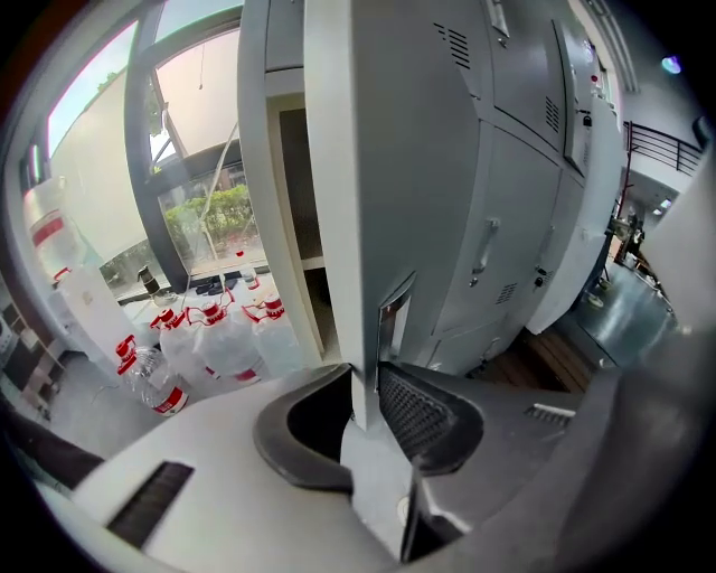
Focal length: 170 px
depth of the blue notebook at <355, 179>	Not in frame.
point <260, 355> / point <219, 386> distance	31.2cm.
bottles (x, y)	<213, 341>
